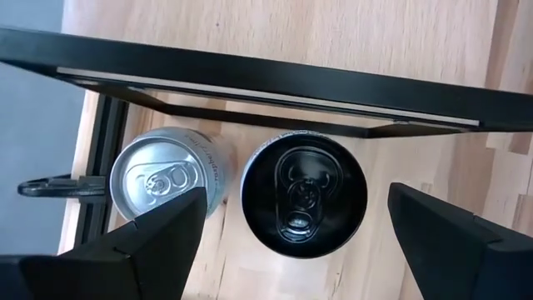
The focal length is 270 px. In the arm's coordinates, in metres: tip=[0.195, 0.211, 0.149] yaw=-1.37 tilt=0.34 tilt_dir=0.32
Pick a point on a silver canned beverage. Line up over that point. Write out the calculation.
Silver canned beverage: pixel (175, 159)
Going straight down, the gripper lands at: (292, 197)
Gap right in the image ≈ -0.062 m
Gap up in the image ≈ 0.015 m
Image right, in the arm's axes = (cos(yaw), sin(yaw)) = (cos(-1.37), sin(-1.37)) = (0.199, -0.980)
Image up, in the arm's axes = (-sin(yaw), cos(yaw)) = (0.980, 0.199)
Move = gap right × image right + gap up × image up = -0.062 × (0.199, -0.980) + 0.015 × (0.980, 0.199) = (0.002, 0.064) m
Target = tip + move = (0.195, 0.211) + (0.002, 0.064) = (0.197, 0.275) m
Length of the move = √(0.002² + 0.064²) = 0.064 m
Lined up already (within 0.02 m)? 0.064 ≥ 0.02, so no
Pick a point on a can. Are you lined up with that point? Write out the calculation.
Can: pixel (302, 179)
Going straight down, the gripper lands at: (292, 197)
Gap right in the image ≈ 0.005 m
Gap up in the image ≈ 0.007 m
Image right, in the arm's axes = (cos(yaw), sin(yaw)) = (cos(-1.37), sin(-1.37)) = (0.199, -0.980)
Image up, in the arm's axes = (-sin(yaw), cos(yaw)) = (0.980, 0.199)
Move = gap right × image right + gap up × image up = 0.005 × (0.199, -0.980) + 0.007 × (0.980, 0.199) = (0.008, -0.004) m
Target = tip + move = (0.195, 0.211) + (0.008, -0.004) = (0.203, 0.207) m
Length of the move = √(0.008² + (-0.004)²) = 0.009 m
Lined up (within 0.02 m)? 0.009 < 0.02, so yes
